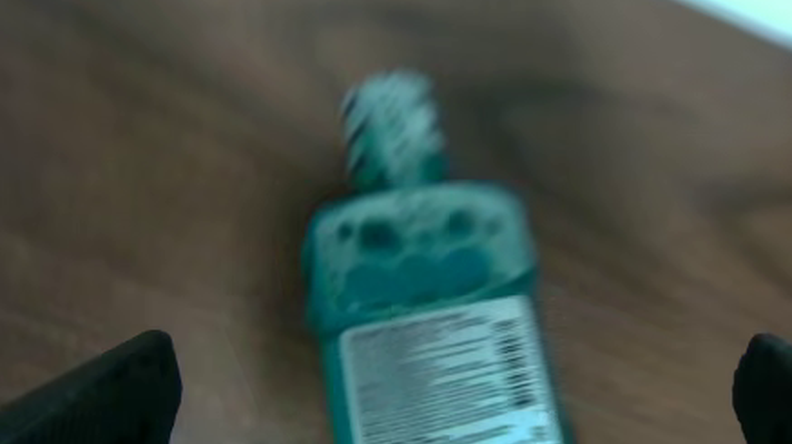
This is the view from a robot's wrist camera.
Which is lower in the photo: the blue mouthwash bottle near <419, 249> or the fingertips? In the photo, the fingertips appear lower than the blue mouthwash bottle near <419, 249>.
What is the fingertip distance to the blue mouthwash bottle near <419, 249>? 7.9 centimeters in a straight line.
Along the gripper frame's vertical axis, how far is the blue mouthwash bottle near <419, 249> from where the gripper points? Move the gripper 2.8 centimeters down.
